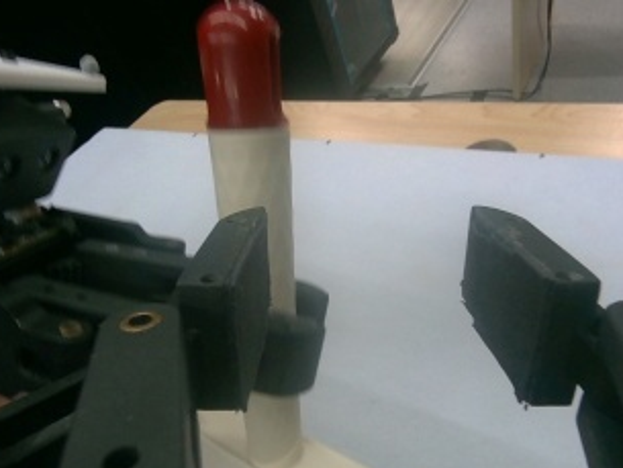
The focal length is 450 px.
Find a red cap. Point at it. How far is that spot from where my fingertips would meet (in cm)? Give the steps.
Where the fingertips would meet: at (371, 270), depth ~ 11.2 cm
Red cap: at (240, 37), depth ~ 10.7 cm
Forward = object depth - fingertip depth = 10.7 - 11.2 = -0.5 cm
Right of the fingertips ~ -3.2 cm
Down from the fingertips ~ -5.7 cm
Distance = sqrt(forward**2 + right**2 + down**2) = sqrt((-0.5)**2 + (-3.2)**2 + (-5.7)**2) = 6.6 cm
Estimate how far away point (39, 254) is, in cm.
14.1
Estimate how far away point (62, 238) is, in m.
0.15
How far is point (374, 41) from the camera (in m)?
1.90
